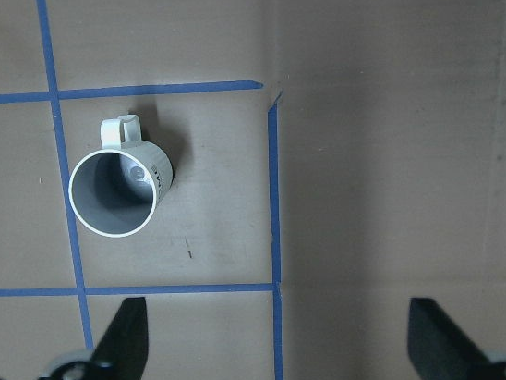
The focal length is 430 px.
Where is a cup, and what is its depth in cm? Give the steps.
Pixel: (118, 183)
Edge pixels: (90, 229), (144, 140)
Span in the image = sqrt((144 - 90)^2 + (229 - 140)^2) = 104 px
Actual span ≈ 10.9 cm
Depth = focal length * actual span / span in the image = 430 * 10.9 / 104 = 45.1 cm
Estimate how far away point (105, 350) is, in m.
0.114
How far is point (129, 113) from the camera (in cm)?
47.7
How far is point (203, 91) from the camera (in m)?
0.466
